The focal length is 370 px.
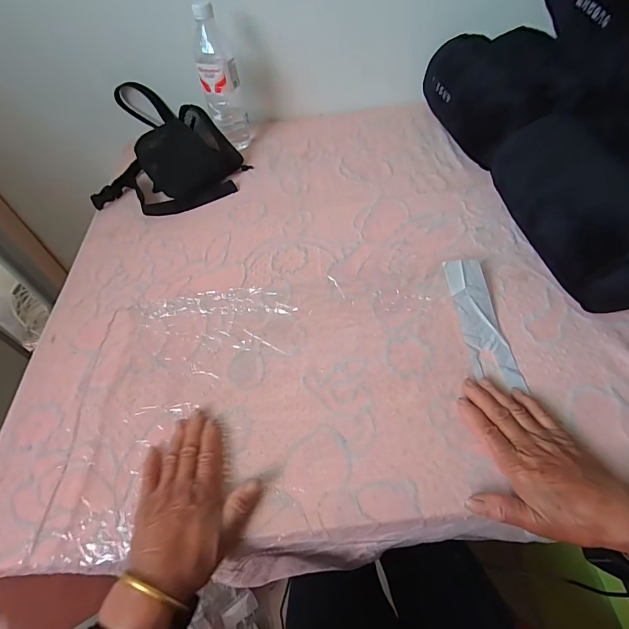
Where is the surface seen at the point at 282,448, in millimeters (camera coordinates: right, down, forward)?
(-33, 140, 381)

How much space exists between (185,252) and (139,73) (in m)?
0.64

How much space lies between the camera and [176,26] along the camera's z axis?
0.89 m

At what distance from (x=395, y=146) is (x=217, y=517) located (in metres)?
0.68

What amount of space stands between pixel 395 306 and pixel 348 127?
1.603 feet

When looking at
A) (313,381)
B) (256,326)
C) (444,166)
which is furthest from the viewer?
(444,166)

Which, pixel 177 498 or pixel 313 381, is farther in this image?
pixel 313 381

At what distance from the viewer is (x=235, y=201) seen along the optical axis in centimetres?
64.8

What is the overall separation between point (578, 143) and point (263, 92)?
1.966 feet

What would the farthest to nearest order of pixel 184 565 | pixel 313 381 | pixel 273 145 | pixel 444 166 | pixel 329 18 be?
pixel 329 18 → pixel 273 145 → pixel 444 166 → pixel 313 381 → pixel 184 565

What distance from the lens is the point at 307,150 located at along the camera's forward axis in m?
0.74

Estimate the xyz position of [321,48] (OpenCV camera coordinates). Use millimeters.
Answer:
(17, -629, 901)

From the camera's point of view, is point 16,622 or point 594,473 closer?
point 594,473

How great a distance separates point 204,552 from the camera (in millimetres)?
302

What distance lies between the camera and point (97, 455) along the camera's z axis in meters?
0.39

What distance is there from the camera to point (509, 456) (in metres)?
0.34

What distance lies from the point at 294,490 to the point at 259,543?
5.4 centimetres

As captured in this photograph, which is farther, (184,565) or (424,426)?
(424,426)

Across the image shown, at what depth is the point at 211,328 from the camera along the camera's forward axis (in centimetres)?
47.4

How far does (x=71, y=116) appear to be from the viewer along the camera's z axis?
35.80 inches

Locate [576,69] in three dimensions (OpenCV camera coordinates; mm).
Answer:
(404, -377, 586)

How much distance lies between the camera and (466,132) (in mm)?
643

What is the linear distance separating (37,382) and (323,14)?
0.94m
